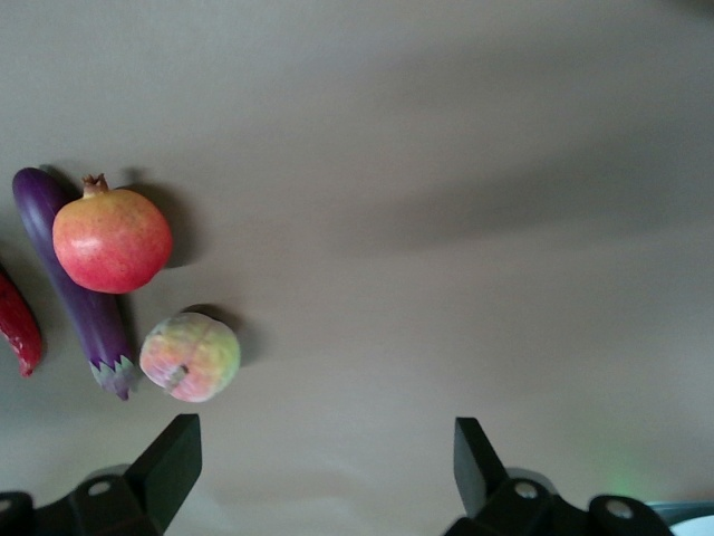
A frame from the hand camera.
<question>After mirroring the image top-to-bottom, which would appear higher, the pomegranate-like fruit near (190, 356) or the red fruit near (113, 242)? Format: JSON</question>
<answer>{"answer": "the pomegranate-like fruit"}</answer>
<question>Scanning this photo from top to bottom, which of the red fruit near (113, 242) or the pomegranate-like fruit near (190, 356) do you reach last? Format: JSON</question>
<answer>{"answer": "the pomegranate-like fruit"}</answer>
